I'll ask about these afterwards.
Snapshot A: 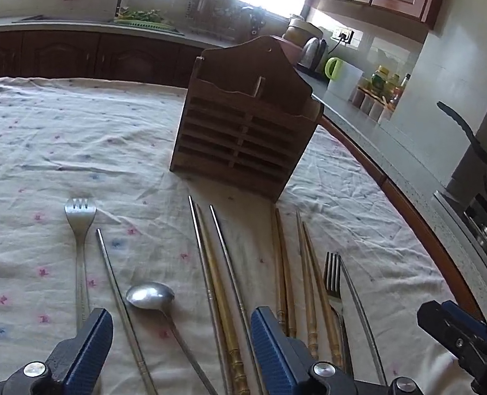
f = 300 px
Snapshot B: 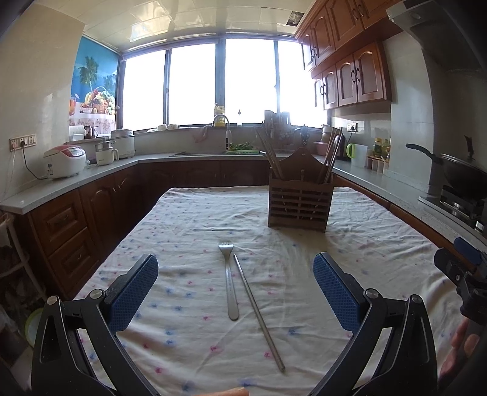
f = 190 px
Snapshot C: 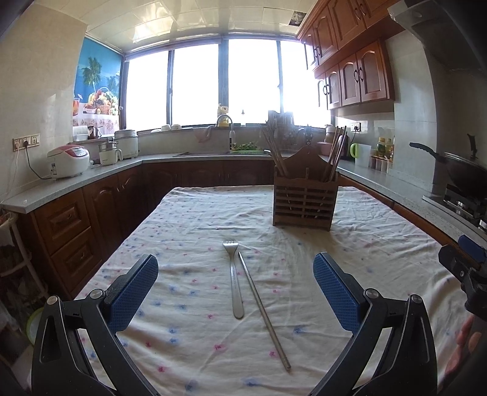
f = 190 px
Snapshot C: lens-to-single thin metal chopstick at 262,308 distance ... 0.208m
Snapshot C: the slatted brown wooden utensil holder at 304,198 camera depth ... 0.391m
